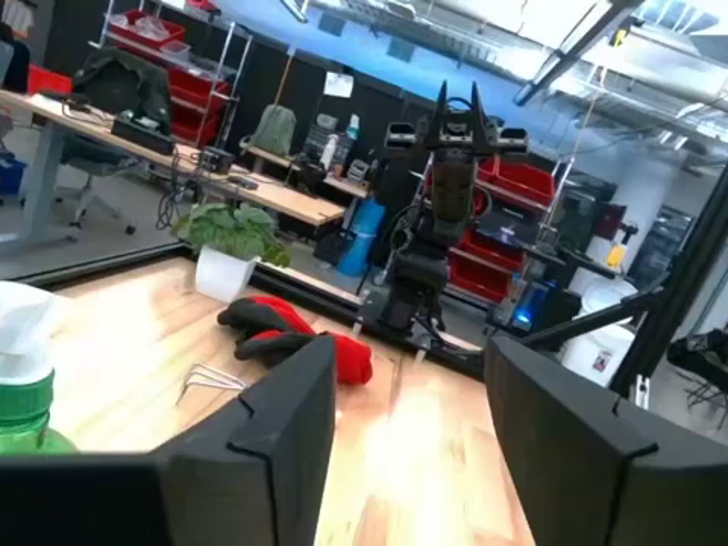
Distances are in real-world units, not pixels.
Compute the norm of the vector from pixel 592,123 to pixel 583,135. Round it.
~13 centimetres

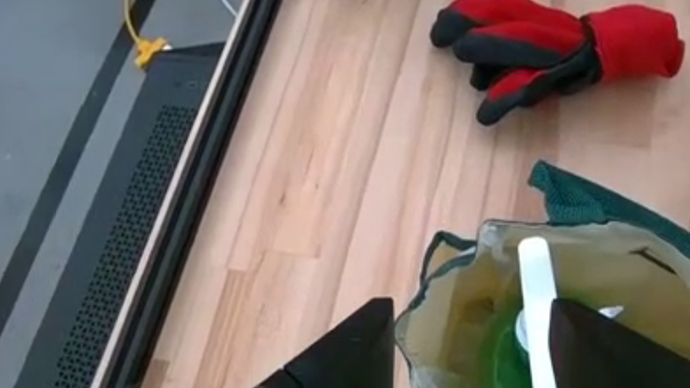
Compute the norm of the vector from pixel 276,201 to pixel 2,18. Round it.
~189 centimetres

